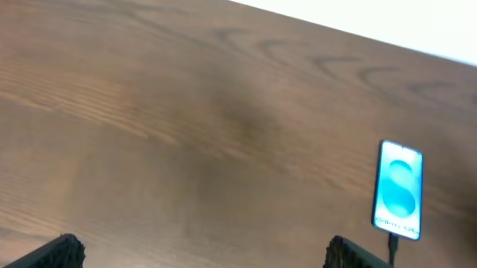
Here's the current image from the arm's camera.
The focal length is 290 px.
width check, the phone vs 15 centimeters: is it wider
no

